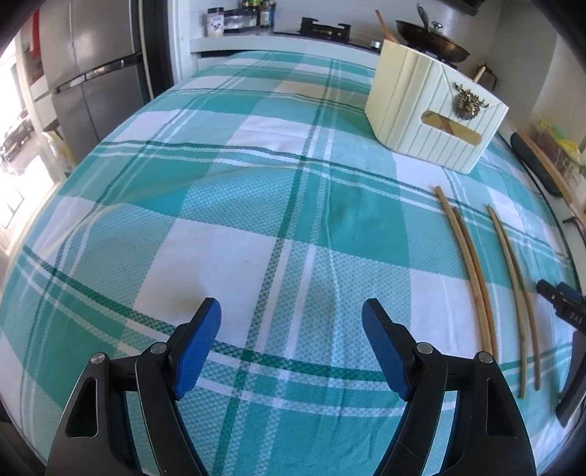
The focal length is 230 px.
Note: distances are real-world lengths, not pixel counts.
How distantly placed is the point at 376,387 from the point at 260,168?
18.7cm

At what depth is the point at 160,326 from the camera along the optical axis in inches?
4.37

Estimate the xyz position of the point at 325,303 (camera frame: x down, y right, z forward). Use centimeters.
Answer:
(3.9, 2.0, 13.3)

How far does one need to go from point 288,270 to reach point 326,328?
0.043m

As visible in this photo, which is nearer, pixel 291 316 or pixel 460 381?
pixel 460 381

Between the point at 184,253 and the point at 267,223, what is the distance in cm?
6.1

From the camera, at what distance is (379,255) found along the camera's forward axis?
15.7 cm

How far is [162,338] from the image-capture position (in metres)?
0.107

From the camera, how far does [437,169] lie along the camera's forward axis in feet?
0.780

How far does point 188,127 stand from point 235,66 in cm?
30.4

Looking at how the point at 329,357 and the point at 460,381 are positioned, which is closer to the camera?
the point at 460,381

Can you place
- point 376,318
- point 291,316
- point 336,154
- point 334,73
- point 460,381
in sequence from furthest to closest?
1. point 334,73
2. point 336,154
3. point 291,316
4. point 376,318
5. point 460,381

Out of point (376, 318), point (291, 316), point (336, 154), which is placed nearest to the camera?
point (376, 318)

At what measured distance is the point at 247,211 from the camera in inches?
6.51

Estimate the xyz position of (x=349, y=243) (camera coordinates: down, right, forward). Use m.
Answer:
(0.004, 0.040, 0.160)

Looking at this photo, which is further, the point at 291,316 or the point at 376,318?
the point at 291,316

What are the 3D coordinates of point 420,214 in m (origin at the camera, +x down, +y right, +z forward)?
(-0.022, 0.117, 0.187)

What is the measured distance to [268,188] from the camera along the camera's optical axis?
179 mm

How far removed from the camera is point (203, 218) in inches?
6.19

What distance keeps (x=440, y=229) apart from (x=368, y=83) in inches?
16.20

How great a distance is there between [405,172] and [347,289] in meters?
0.158

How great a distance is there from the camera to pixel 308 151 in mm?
216

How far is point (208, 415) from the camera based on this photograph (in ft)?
0.287
